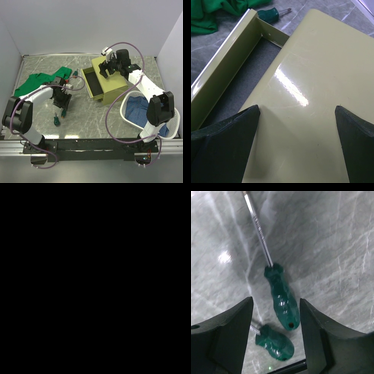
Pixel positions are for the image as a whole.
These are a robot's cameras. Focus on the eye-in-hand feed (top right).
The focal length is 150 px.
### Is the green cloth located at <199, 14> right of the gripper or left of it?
That's left.

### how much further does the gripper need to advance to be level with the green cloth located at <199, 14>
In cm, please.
Looks like 23.7 centimeters.

